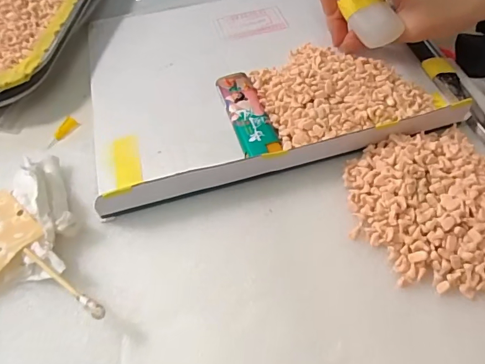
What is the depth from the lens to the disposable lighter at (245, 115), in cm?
27.9
